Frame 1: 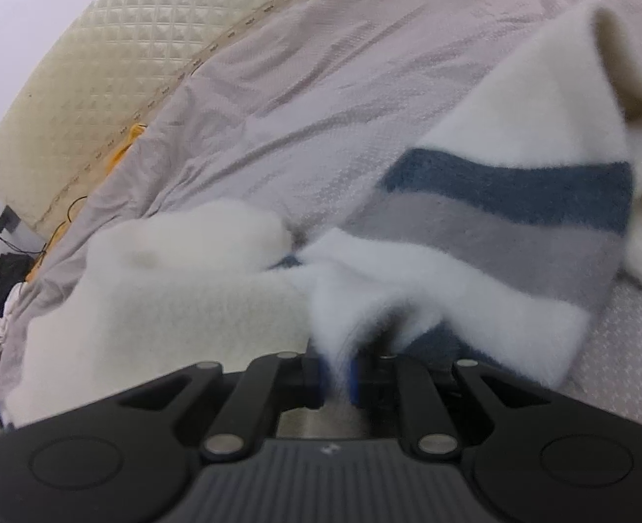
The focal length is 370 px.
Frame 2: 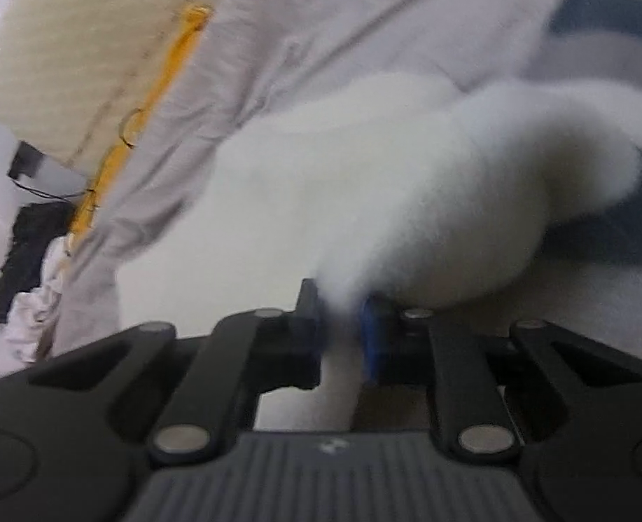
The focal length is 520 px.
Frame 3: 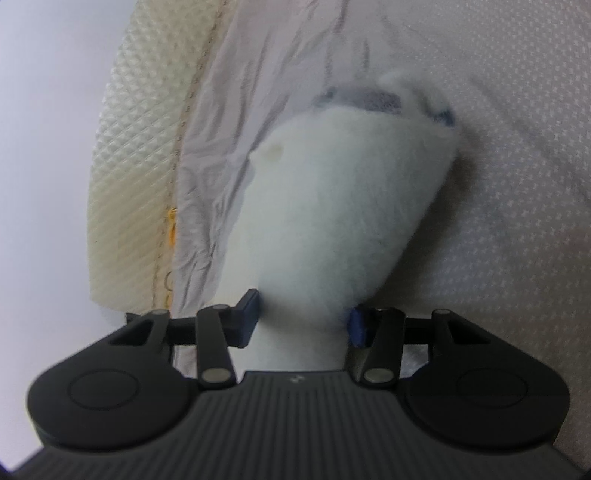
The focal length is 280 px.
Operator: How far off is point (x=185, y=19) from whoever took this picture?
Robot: 0.732 metres
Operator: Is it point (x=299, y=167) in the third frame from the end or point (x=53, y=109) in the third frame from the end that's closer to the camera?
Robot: point (x=299, y=167) in the third frame from the end
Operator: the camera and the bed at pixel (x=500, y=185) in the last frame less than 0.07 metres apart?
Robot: no
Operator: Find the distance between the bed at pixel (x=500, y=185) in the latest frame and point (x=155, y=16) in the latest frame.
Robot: 1.189 metres
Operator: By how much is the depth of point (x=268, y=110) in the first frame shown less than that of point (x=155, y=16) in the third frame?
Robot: 0.125 metres
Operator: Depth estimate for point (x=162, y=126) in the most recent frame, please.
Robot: 0.909 metres
